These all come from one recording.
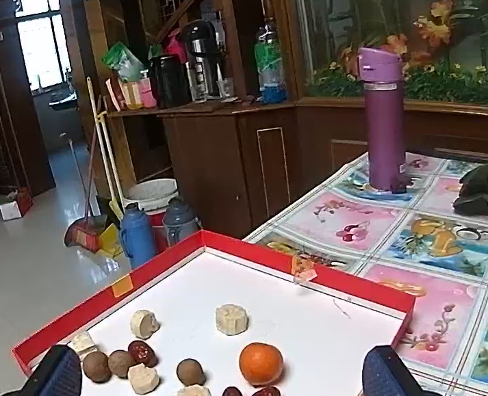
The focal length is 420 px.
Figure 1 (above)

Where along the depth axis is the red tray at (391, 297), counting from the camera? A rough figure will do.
0.3 meters
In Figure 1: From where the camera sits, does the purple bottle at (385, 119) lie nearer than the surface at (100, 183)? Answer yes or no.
yes
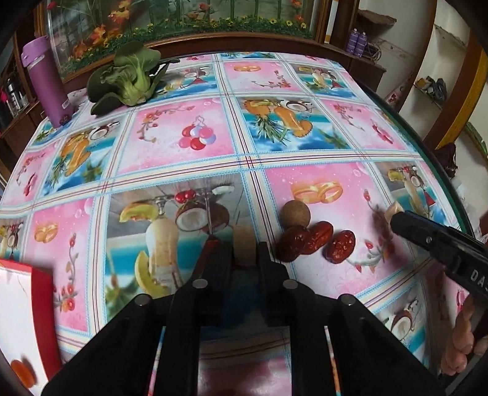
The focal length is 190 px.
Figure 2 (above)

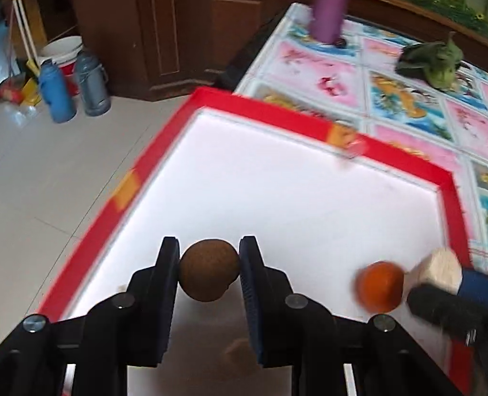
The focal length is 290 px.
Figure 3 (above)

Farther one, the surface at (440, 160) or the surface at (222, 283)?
the surface at (440, 160)
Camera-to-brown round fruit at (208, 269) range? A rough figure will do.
0.1 meters
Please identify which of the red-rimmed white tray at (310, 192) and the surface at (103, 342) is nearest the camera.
the surface at (103, 342)
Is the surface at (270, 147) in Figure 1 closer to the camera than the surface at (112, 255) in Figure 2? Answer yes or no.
no
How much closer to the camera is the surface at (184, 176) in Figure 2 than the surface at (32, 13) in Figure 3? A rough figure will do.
1.0 meters
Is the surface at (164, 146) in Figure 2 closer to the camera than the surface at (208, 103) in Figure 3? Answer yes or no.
yes
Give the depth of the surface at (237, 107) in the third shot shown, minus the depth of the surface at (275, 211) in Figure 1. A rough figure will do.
-1.5 meters
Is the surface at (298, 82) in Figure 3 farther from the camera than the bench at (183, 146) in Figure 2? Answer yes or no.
yes
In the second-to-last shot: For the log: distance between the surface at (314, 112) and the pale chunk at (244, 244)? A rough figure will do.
0.2 meters
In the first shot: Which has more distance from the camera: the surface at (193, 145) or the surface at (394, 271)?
the surface at (193, 145)
